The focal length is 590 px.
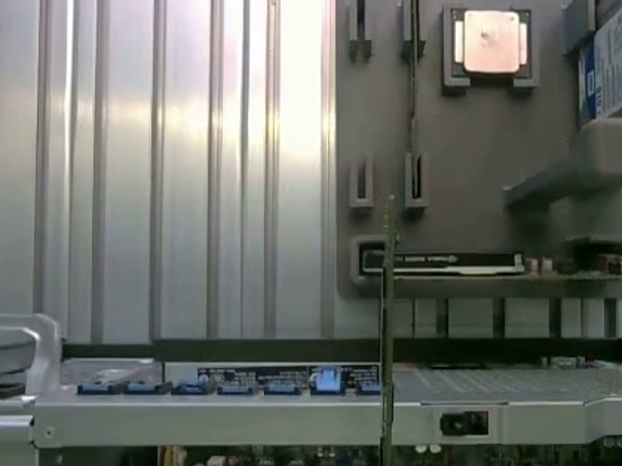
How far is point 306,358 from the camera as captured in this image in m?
0.38

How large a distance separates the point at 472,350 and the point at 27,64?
36.6 cm

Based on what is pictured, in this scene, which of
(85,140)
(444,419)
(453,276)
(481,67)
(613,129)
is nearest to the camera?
(444,419)

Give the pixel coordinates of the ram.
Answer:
(389, 367)

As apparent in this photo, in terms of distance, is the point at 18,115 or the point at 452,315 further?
the point at 18,115

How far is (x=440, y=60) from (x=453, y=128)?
0.160ft

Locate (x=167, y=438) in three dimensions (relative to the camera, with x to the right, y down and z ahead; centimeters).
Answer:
(-5.7, 8.2, 23.2)

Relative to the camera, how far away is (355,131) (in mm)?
409

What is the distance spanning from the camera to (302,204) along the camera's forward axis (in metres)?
0.41

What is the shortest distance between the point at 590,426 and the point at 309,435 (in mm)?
116

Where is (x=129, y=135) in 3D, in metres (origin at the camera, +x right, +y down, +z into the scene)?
(-0.125, -0.067, 0.423)

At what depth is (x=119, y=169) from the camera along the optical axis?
1.380 feet

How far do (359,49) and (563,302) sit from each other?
0.741ft

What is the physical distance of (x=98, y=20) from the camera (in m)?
0.43

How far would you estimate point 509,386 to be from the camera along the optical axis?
0.897 feet

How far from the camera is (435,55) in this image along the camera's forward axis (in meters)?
0.41

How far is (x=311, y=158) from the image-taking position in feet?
1.36

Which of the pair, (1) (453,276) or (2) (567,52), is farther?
(2) (567,52)
